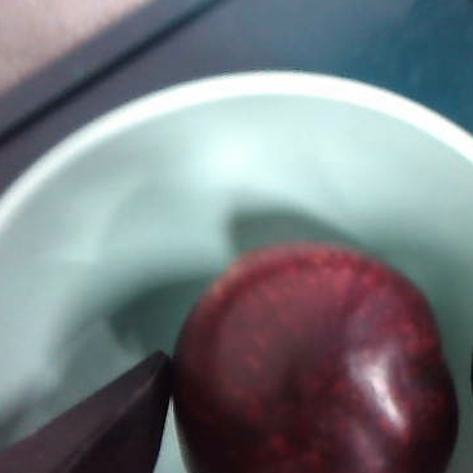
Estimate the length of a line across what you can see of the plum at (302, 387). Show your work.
Real size: about 5.0 cm
Endpoints: (173, 387), (452, 387)
Size in the image = 452 - 173 = 279 px
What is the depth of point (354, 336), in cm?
9.7
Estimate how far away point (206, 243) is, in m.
0.161
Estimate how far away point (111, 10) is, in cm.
17.9
